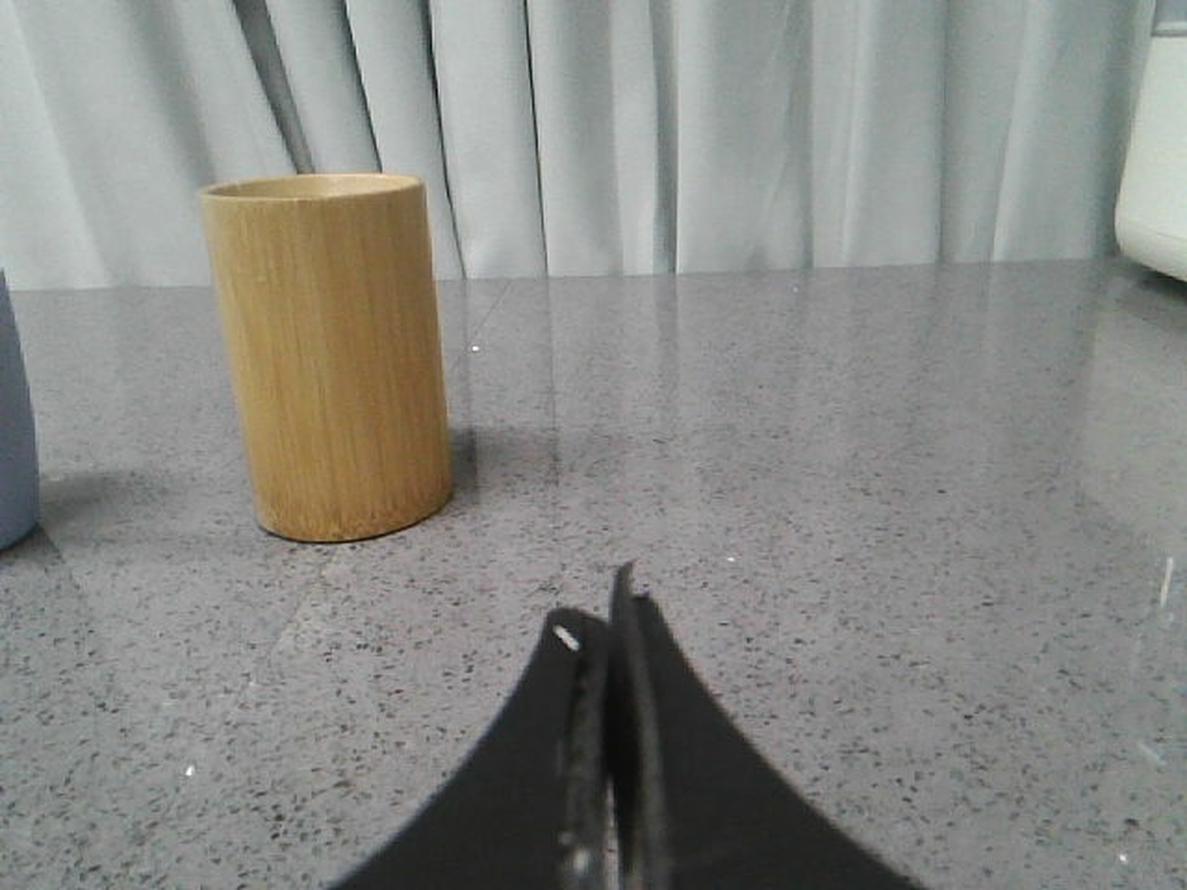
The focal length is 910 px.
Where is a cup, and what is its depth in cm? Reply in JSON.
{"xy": [319, 254], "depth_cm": 30.8}
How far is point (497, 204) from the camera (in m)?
0.749
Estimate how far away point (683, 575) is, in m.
0.319
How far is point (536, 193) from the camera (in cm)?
74.8
